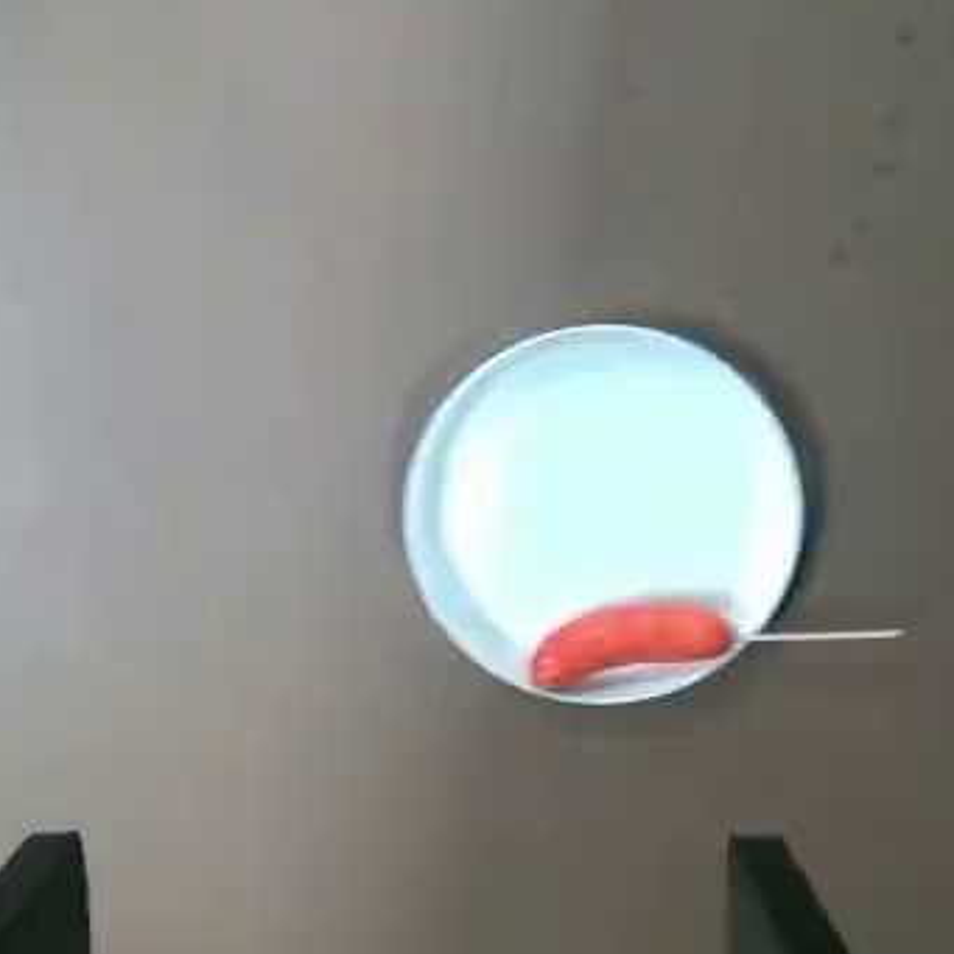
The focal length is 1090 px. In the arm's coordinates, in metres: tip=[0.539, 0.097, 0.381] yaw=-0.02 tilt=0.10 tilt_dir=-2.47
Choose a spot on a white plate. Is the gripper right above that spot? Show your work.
White plate: pixel (602, 468)
Where the gripper would land: (518, 441)
Error right in the picture ~ 0.040 m
Error up in the picture ~ -0.013 m
Picture right, in the arm's axes = (cos(yaw), sin(yaw)) = (cos(-0.02), sin(-0.02)) = (1.000, -0.020)
Picture up, in the arm's axes = (-sin(yaw), cos(yaw)) = (0.020, 1.000)
Move = error right * picture right + error up * picture up = 0.040 * (1.000, -0.020) + (-0.013) * (0.020, 1.000) = (0.040, -0.014) m
Target = tip + move = (0.539, 0.097) + (0.040, -0.014) = (0.579, 0.083) m
Length of the move = sqrt(0.040**2 + (-0.014)**2) = 0.042 m
Lined up (within 0.02 m)? 0.042 >= 0.02, so no
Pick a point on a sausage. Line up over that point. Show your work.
Sausage: pixel (642, 630)
Where the gripper would land: (518, 441)
Error right in the picture ~ 0.059 m
Error up in the picture ~ -0.087 m
Picture right, in the arm's axes = (cos(yaw), sin(yaw)) = (cos(-0.02), sin(-0.02)) = (1.000, -0.020)
Picture up, in the arm's axes = (-sin(yaw), cos(yaw)) = (0.020, 1.000)
Move = error right * picture right + error up * picture up = 0.059 * (1.000, -0.020) + (-0.087) * (0.020, 1.000) = (0.057, -0.088) m
Target = tip + move = (0.539, 0.097) + (0.057, -0.088) = (0.596, 0.009) m
Length of the move = sqrt(0.057**2 + (-0.088)**2) = 0.105 m
Lined up already (within 0.02 m)? 0.105 >= 0.02, so no
